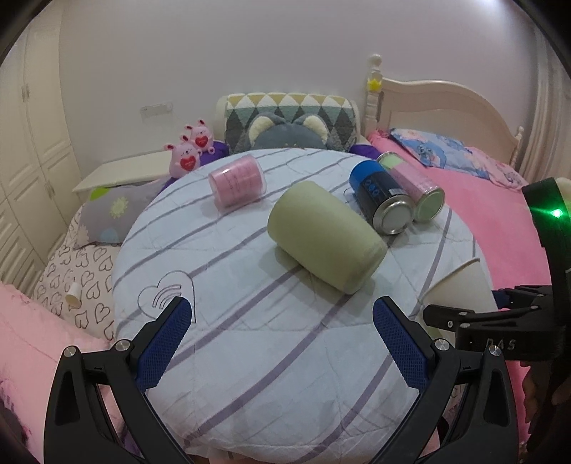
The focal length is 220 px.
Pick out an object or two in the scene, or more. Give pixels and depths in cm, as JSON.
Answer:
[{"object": "table", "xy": [250, 357], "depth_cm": 15.1}, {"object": "pink-and-green can", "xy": [418, 189], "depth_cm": 26.3}, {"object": "blue can", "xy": [378, 196], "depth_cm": 24.7}, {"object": "pink cup", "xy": [237, 182], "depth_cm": 28.4}, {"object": "pale green cup", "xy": [325, 236], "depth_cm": 18.3}]

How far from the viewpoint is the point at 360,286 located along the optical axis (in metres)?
0.190

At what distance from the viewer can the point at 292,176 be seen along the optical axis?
1.249ft

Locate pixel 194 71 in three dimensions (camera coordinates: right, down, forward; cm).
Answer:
(-48.2, -90.8, 90.6)

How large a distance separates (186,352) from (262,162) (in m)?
0.366

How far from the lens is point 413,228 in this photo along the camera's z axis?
10.79 inches

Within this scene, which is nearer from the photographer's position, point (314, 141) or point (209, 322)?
point (209, 322)

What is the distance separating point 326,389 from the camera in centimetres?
13.1

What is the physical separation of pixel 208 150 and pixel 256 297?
0.819 meters

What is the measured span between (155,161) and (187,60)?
2.078 ft

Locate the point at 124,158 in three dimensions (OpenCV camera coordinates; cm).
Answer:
(-113.6, -55.3, 123.7)

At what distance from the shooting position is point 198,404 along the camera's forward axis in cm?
11.7

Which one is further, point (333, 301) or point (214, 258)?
point (214, 258)

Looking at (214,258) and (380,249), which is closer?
(380,249)

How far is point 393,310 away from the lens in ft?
0.292

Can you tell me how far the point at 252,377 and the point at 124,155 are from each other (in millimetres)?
1694

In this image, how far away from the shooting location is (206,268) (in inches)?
8.65

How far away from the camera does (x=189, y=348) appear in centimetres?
15.3
